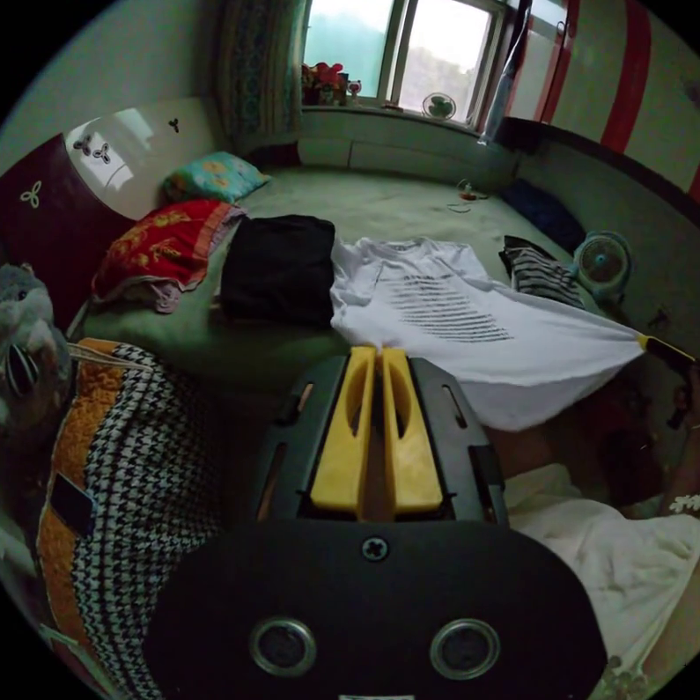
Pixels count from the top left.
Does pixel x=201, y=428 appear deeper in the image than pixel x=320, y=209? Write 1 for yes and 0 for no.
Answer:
0
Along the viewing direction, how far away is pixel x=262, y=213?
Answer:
113.5 cm
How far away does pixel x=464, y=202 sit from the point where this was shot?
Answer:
152.4 cm
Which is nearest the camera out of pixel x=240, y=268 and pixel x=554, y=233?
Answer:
pixel x=240, y=268
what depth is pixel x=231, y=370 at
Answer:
67.0 cm
